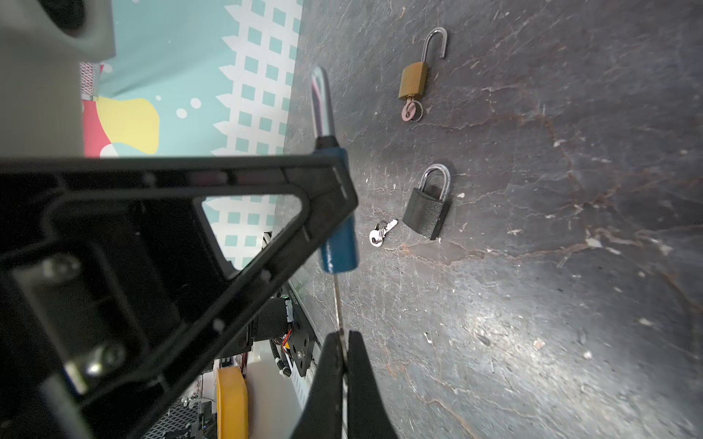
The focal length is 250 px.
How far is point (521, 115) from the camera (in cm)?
14.2
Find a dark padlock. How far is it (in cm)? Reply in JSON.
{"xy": [426, 211], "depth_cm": 18.3}
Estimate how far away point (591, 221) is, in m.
0.11
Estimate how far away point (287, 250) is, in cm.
6.7
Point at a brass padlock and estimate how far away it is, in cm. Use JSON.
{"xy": [413, 78], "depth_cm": 20.8}
